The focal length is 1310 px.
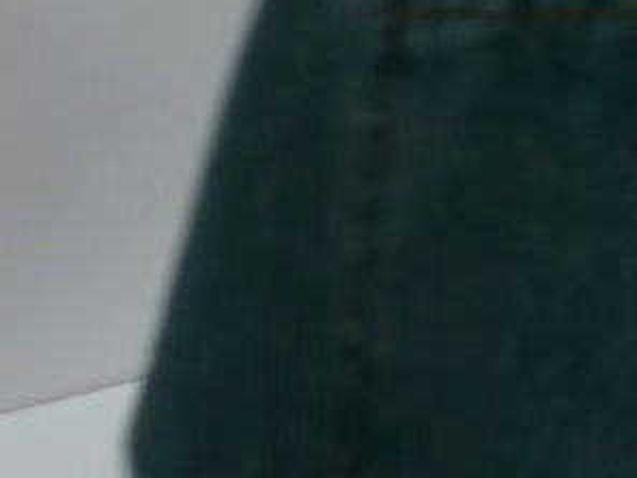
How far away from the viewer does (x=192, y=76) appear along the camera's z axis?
1.686ft

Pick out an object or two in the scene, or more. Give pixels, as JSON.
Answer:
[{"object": "shorts", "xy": [551, 358]}]

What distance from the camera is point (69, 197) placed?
0.476m

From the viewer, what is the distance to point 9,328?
1.544 ft

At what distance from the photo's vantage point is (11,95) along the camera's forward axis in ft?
1.435

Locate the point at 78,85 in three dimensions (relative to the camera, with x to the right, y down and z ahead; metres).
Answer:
(-0.085, -0.055, 0.463)

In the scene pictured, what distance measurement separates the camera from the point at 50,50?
1.463 feet

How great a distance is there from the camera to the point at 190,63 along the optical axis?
20.10 inches

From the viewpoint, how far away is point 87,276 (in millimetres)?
497

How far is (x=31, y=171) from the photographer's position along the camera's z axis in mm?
455
